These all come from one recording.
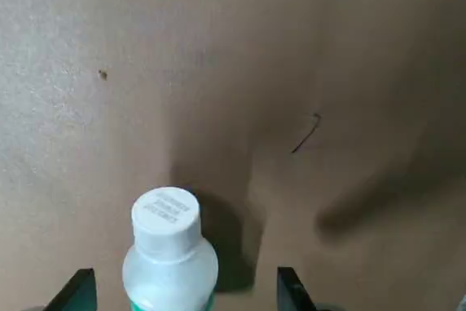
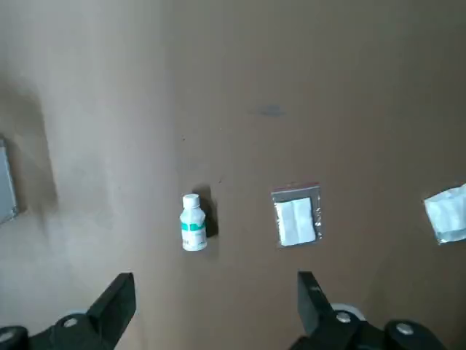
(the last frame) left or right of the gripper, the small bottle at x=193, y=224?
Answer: Hmm, left.
